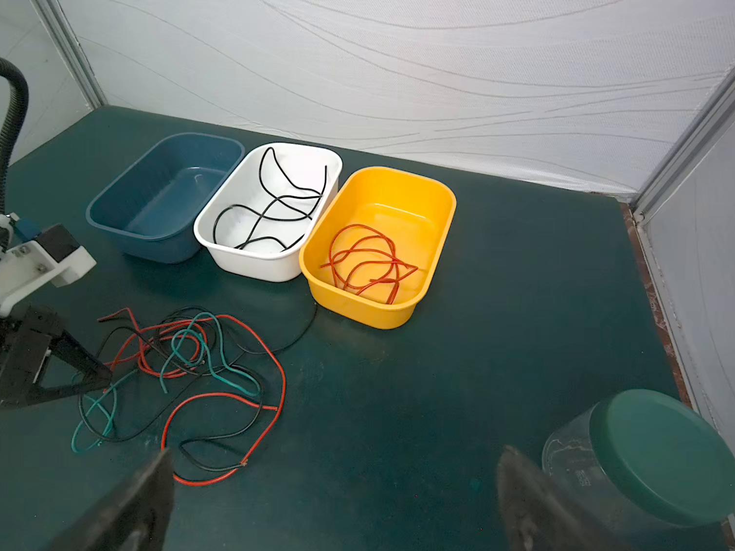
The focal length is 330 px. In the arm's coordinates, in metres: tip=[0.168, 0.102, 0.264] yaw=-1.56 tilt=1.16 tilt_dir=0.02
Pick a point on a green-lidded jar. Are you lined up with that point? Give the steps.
Green-lidded jar: pixel (638, 458)
Spot straight below the gripper: (338, 539)
Error right in the image ≈ 0.205 m
Error up in the image ≈ 0.032 m
Image right, in the arm's axes = (cos(yaw), sin(yaw)) = (cos(-1.56), sin(-1.56)) = (0.011, -1.000)
Image up, in the arm's axes = (-sin(yaw), cos(yaw)) = (1.000, 0.011)
Move = error right × image right + error up × image up = 0.205 × (0.011, -1.000) + 0.032 × (1.000, 0.011) = (0.034, -0.205) m
Goal = tip + move = (0.168, 0.102) + (0.034, -0.205) = (0.202, -0.103) m
Length of the move = √(0.034² + (-0.205)²) = 0.208 m
Lined up (within 0.02 m)? 0.208 ≥ 0.02, so no
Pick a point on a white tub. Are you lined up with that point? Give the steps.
White tub: pixel (269, 262)
Spot straight below the gripper: (338, 539)
Error right in the image ≈ -0.082 m
Error up in the image ≈ 0.262 m
Image right, in the arm's axes = (cos(yaw), sin(yaw)) = (cos(-1.56), sin(-1.56)) = (0.011, -1.000)
Image up, in the arm's axes = (-sin(yaw), cos(yaw)) = (1.000, 0.011)
Move = error right × image right + error up × image up = -0.082 × (0.011, -1.000) + 0.262 × (1.000, 0.011) = (0.261, 0.085) m
Goal = tip + move = (0.168, 0.102) + (0.261, 0.085) = (0.429, 0.187) m
Length of the move = √(0.261² + 0.085²) = 0.274 m
Lined up (within 0.02 m)? 0.274 ≥ 0.02, so no
